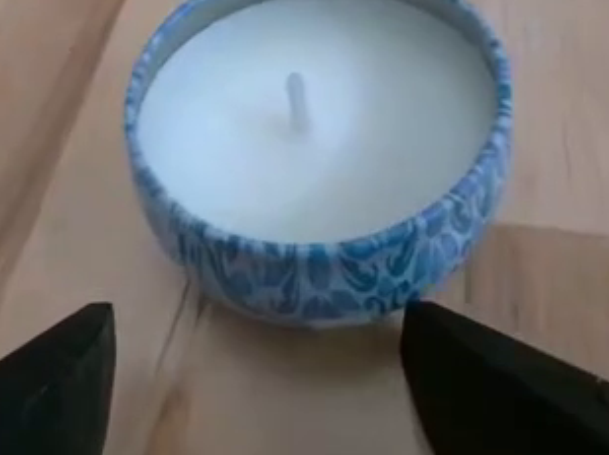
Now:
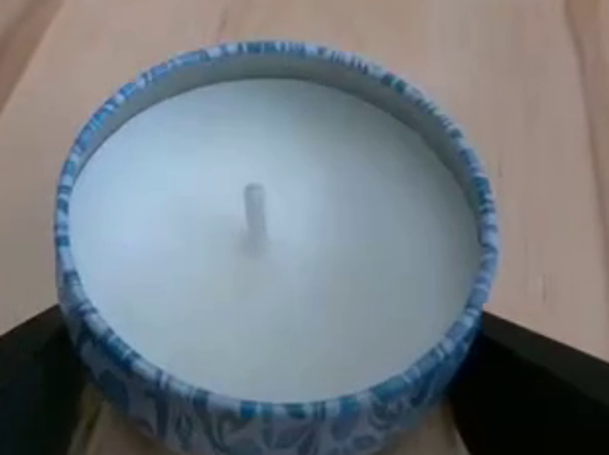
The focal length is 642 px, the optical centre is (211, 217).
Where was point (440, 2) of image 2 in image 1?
out of view
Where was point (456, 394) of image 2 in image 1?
on the gripper
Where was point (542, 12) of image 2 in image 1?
out of view
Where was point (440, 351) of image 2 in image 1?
on the gripper
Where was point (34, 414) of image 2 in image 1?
on the gripper
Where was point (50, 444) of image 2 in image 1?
on the gripper
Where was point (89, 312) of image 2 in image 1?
moved
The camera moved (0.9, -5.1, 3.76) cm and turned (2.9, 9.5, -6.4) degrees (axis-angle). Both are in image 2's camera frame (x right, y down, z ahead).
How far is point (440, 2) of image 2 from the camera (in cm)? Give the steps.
Match in image 1: out of view, so can't triangulate
Estimated depth ≈ 15.5 cm
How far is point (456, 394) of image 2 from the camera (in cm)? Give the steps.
Match in image 1: it moves with the camera, so can't triangulate
Estimated depth ≈ 9.9 cm
